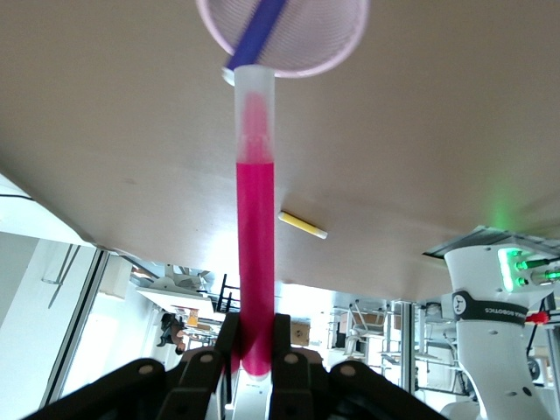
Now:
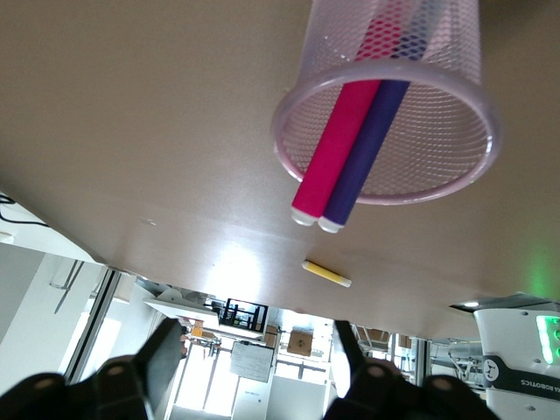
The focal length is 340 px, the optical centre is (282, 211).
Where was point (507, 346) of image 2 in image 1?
[473, 281]
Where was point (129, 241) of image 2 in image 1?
[113, 210]
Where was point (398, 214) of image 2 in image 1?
[353, 140]
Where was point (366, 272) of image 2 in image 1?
[339, 219]
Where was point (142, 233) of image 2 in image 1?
[124, 196]
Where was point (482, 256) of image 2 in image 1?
[438, 184]
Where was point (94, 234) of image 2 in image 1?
[78, 205]
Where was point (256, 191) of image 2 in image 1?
[222, 127]
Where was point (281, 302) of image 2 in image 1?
hidden
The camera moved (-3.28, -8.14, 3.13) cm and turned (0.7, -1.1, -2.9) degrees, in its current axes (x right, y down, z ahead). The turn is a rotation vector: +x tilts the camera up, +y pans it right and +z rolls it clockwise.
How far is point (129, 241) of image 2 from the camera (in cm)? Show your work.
In image 1: (113, 210)
Lens distortion: small
Corrected for the turn = (113, 210) rotated by (-0.7, 1.1, 2.9) degrees = (121, 206)
Disparity in y = 206 - 241 = -35 px
Pixels from centre = 206 - 211 = -5 px
Depth = (focal length × move down - pixels from centre × move ahead) / disparity = (340 × (-8.14) - (-5) × 3.13) / (-35) = (-2767.6 - (-15.65)) / (-35) = -2751.95 / (-35) = 78.6 cm
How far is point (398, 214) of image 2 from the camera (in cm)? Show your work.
In image 1: (353, 140)
Lens distortion: small
Corrected for the turn = (353, 140) rotated by (-0.7, 1.1, 2.9) degrees = (363, 148)
Disparity in y = 148 - 214 = -66 px
Pixels from centre = 148 - 211 = -63 px
Depth = (focal length × move down - pixels from centre × move ahead) / disparity = (340 × (-8.14) - (-63) × 3.13) / (-66) = (-2767.6 - (-197.19)) / (-66) = -2570.41 / (-66) = 38.9 cm
